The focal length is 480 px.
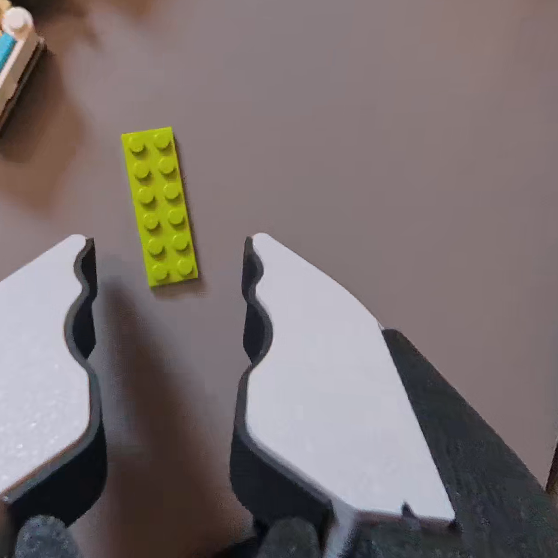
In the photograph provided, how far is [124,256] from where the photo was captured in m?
0.148

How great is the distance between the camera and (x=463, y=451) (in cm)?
7.9

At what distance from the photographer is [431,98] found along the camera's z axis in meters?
0.181

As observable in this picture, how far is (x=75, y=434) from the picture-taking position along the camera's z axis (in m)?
0.067

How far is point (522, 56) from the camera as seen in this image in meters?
0.191

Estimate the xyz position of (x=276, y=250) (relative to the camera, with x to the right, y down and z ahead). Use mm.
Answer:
(-2, -7, 120)

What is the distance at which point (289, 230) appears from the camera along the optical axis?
6.54 inches

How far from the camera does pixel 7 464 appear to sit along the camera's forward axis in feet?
0.199

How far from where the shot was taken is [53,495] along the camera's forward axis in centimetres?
6.3

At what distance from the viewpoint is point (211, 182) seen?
157mm
